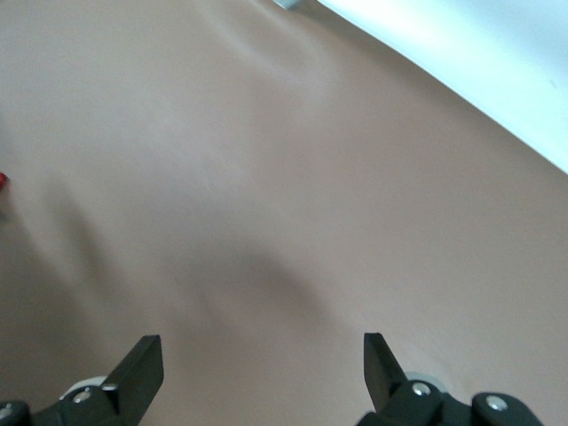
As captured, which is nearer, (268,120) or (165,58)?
(268,120)

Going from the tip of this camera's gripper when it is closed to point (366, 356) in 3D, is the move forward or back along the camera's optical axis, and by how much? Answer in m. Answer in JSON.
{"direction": "back", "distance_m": 0.020}

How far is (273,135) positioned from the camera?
360 millimetres

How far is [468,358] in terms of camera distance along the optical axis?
0.288 metres

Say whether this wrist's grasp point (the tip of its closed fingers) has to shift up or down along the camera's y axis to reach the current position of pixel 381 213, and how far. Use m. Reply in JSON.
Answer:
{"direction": "up", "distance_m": 0.061}

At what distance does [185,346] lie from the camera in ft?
1.037

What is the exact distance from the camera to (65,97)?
1.316 feet

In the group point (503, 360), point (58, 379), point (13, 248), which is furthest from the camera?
point (13, 248)

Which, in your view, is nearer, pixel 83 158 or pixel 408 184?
pixel 408 184

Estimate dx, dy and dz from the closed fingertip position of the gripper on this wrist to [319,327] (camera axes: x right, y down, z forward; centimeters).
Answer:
(4.0, 4.1, 14.4)

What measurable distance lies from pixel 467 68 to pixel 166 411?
0.440m

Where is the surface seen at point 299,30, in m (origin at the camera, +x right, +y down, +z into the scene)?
(0.015, -0.210, 0.389)

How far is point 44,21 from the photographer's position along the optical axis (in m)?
0.435

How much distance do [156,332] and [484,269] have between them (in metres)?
0.305

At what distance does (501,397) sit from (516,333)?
0.240m

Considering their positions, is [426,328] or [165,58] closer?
[426,328]

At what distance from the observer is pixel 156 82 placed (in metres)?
0.392

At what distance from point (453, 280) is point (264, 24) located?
342 mm

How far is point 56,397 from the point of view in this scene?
31.5 centimetres

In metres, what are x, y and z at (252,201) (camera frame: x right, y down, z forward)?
(-0.034, -0.012, 0.344)

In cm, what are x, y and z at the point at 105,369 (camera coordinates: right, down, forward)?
(-16.9, 14.5, 31.8)

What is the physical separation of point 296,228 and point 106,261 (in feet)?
0.639

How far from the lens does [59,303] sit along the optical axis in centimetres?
33.9

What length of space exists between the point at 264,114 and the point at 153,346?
28.0 centimetres

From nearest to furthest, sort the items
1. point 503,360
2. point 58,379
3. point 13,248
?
point 503,360
point 58,379
point 13,248

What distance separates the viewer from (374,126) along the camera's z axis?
349mm

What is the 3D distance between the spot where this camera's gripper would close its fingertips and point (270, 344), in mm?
156
